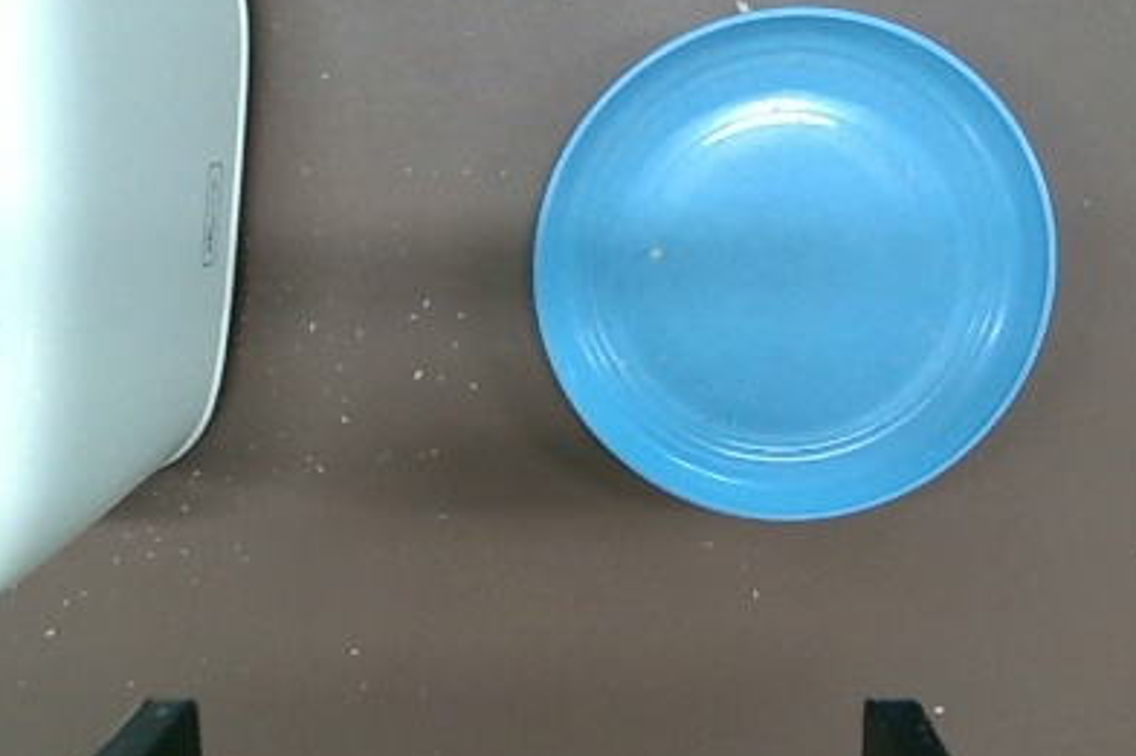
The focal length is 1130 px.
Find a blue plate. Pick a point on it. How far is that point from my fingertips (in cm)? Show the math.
Where the fingertips would meet: at (536, 724), depth ≈ 16.4 cm
Blue plate: at (792, 250), depth ≈ 44.4 cm
Ahead = object depth - fingertip depth = 44.4 - 16.4 = 28.0 cm
Right of the fingertips ≈ 8.3 cm
Down from the fingertips ≈ -8.2 cm
Straight-line distance = sqrt(ahead^2 + right^2 + down^2) = sqrt(28.0^2 + 8.3^2 + (-8.2)^2) = 30.3 cm
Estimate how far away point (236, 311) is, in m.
0.454
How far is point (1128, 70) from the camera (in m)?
0.438
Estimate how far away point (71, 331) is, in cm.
30.6
